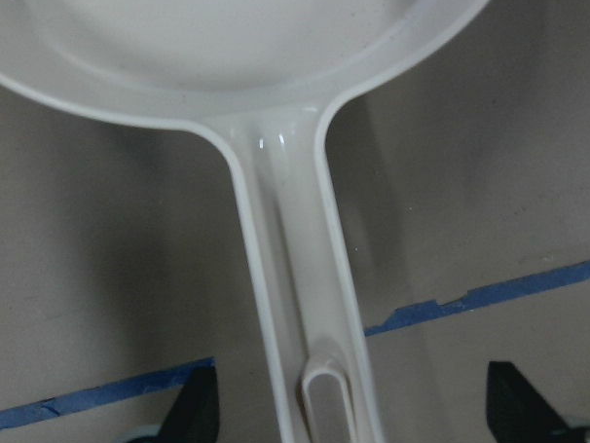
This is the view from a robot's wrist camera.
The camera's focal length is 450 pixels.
| Euclidean distance to the handle located at (x=274, y=148) from fingertips | 8.5 centimeters |
